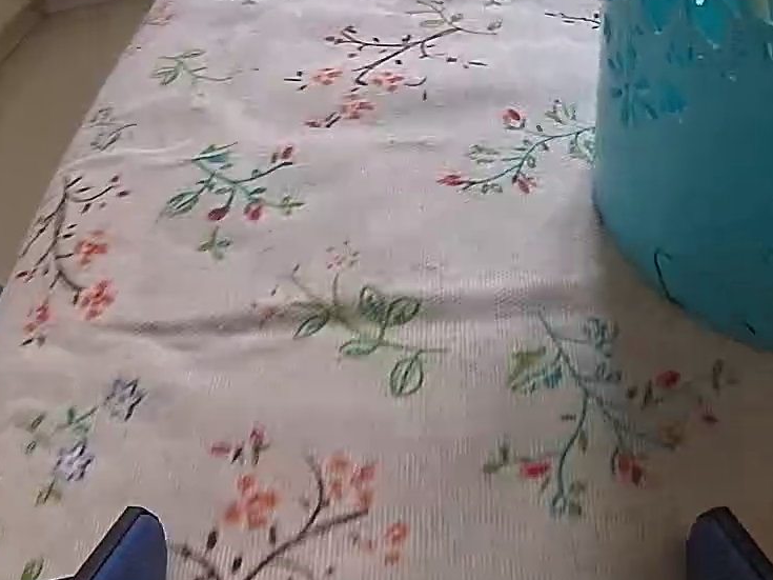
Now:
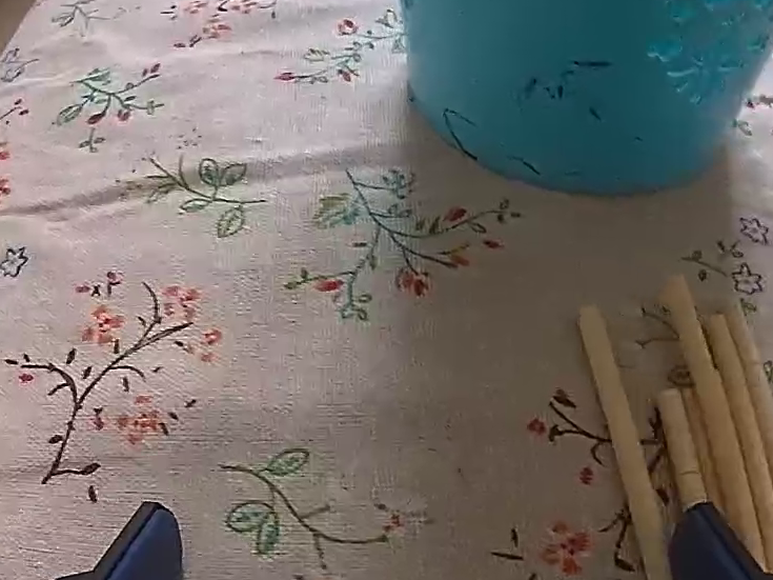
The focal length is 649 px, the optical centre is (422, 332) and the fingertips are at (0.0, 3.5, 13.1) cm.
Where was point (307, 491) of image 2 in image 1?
out of view
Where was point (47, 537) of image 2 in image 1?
out of view
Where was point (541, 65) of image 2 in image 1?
out of view
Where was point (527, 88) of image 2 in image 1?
out of view
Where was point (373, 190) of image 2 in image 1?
[575, 343]
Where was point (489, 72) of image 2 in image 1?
[731, 226]
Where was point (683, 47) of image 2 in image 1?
out of view
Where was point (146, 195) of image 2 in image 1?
[293, 327]
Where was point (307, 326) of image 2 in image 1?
[512, 522]
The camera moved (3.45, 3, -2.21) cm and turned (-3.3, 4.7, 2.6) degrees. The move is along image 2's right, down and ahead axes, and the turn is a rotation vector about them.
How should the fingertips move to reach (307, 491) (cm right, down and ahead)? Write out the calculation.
Same point in image 1: out of view, so can't triangulate
Depth: about 12.4 cm
Right of the camera = (x - centre x) * depth / focal length = (307 - 422) * 12.4 / 649 = -2.2 cm
Down from the camera = (y - centre y) * depth / focal length = (491 - 332) * 12.4 / 649 = 3.0 cm
From the fingertips = (right, down, depth) - fingertips = (-2.2, 3.0, 12.4) - (0.0, 3.5, 13.1) = (-2.2, -0.5, -0.7) cm
Between the fingers? maybe
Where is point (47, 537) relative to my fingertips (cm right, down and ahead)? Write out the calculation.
Same point in image 1: out of view, so can't triangulate
Depth: about 11.5 cm
Right of the camera: about -7.9 cm
Down from the camera: about 4.3 cm
From the fingertips = (right, down, depth) - fingertips = (-7.9, 4.3, 11.5) - (0.0, 3.5, 13.1) = (-7.9, 0.8, -1.6) cm
Between the fingers? no
